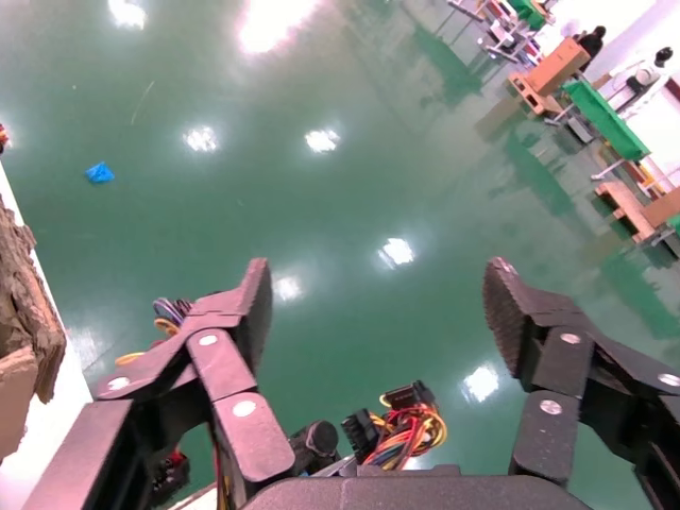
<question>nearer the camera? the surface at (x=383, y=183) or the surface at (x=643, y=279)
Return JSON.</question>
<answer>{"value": "surface at (x=383, y=183)"}</answer>
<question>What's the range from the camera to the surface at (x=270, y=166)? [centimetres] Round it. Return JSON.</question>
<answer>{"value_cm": 207}</answer>
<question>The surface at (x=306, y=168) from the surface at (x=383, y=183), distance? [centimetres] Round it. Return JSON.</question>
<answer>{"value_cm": 53}</answer>
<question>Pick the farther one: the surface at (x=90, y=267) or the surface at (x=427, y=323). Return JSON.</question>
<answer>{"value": "surface at (x=427, y=323)"}</answer>
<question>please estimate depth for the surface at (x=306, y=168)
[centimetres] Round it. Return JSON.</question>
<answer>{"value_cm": 222}</answer>
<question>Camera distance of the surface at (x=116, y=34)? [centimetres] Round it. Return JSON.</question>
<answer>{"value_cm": 195}</answer>
